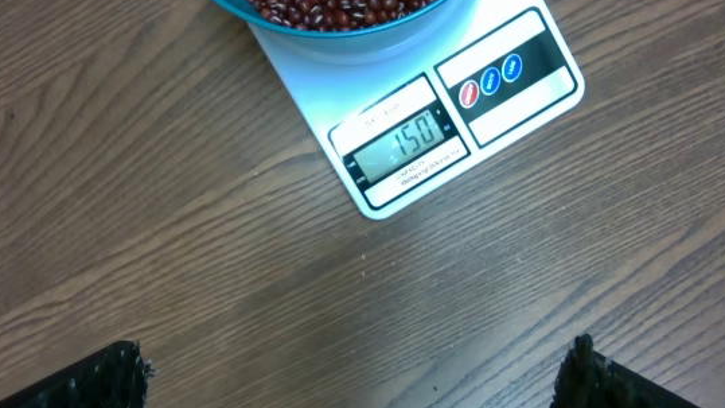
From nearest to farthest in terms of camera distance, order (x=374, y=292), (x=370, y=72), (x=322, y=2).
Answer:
1. (x=322, y=2)
2. (x=370, y=72)
3. (x=374, y=292)

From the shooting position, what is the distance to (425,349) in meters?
0.28

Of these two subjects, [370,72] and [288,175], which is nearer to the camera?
[370,72]

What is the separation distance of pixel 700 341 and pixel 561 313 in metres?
0.09

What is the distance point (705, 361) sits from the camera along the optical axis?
27.0 cm

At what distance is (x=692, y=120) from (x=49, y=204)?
0.42 m

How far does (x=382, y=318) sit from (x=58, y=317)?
0.22 m

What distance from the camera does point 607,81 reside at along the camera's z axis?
27.1 cm

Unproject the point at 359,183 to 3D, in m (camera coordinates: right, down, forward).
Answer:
(-0.002, -0.012, 0.263)

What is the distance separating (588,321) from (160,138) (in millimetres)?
299

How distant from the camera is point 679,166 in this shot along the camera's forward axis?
269 mm

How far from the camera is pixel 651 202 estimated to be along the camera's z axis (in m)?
0.27

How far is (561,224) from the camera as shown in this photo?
27.3 cm

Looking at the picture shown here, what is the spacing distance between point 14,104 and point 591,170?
0.38 metres

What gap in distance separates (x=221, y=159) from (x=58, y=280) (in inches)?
5.54

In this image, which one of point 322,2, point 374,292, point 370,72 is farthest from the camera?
point 374,292

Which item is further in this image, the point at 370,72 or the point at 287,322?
the point at 287,322

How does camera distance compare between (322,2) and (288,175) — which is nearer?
(322,2)

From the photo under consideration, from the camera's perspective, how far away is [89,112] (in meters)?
0.29

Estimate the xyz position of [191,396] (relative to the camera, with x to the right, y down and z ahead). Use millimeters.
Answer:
(-115, 129, 288)

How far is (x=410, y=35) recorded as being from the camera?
0.24m

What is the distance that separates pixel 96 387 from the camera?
0.253 ft

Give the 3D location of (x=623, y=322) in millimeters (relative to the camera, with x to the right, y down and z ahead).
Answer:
(164, 74, 272)
